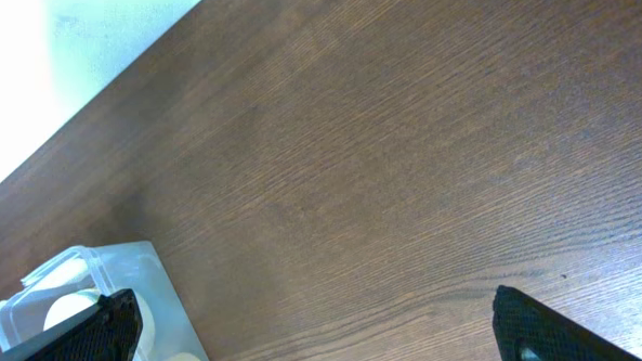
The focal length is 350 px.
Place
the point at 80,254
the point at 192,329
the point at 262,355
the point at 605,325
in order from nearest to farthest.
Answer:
1. the point at 605,325
2. the point at 80,254
3. the point at 262,355
4. the point at 192,329

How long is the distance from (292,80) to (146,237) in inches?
10.80

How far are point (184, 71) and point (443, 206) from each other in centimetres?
33.3

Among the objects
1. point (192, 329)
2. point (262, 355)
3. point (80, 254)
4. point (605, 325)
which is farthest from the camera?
point (192, 329)

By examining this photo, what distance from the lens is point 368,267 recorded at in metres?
0.351

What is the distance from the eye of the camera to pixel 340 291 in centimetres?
36.0

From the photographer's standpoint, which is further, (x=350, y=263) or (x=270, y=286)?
(x=270, y=286)

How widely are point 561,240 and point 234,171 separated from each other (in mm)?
321

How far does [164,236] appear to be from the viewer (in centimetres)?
43.4

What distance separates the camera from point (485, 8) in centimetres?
31.2

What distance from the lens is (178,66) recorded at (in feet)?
1.387

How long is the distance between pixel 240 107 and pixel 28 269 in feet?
1.456

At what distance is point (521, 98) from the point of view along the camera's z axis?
12.00 inches

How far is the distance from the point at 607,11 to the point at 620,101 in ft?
0.237

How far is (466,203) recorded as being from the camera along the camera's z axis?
321 millimetres

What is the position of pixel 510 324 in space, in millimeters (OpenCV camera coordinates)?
(45, 35, 85)

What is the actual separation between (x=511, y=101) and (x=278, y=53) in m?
0.232

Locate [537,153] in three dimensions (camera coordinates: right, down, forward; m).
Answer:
(0.183, -0.023, 0.302)

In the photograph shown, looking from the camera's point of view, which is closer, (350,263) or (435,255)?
(435,255)

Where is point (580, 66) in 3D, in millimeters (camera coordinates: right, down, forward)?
(211, -93, 291)

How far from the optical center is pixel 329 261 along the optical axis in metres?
0.364

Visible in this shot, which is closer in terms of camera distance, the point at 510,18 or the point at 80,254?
the point at 510,18

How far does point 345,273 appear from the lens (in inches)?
14.11
